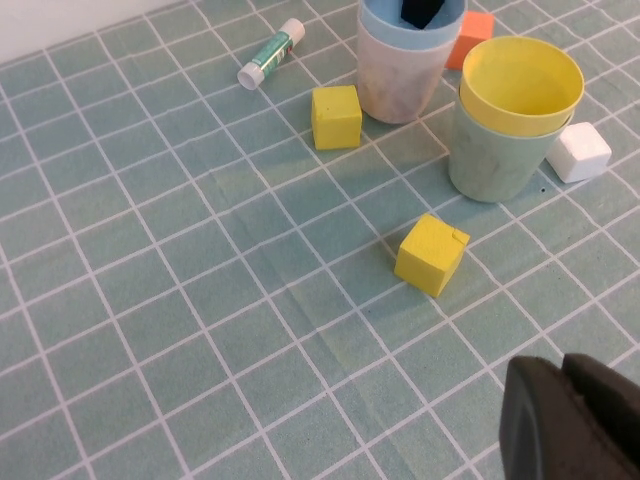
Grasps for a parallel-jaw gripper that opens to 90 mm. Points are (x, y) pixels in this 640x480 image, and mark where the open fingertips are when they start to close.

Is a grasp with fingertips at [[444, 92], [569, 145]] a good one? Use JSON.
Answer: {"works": true}

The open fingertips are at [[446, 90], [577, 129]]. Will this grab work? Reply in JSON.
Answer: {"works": true}

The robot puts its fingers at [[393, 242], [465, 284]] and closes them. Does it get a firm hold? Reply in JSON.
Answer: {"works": true}

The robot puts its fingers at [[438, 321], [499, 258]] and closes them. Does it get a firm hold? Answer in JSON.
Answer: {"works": false, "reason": "slips"}

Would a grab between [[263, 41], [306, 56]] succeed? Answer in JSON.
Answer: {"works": true}

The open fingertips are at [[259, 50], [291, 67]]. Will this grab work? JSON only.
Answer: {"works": true}

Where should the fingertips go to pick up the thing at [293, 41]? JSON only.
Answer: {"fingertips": [[256, 41], [301, 70]]}

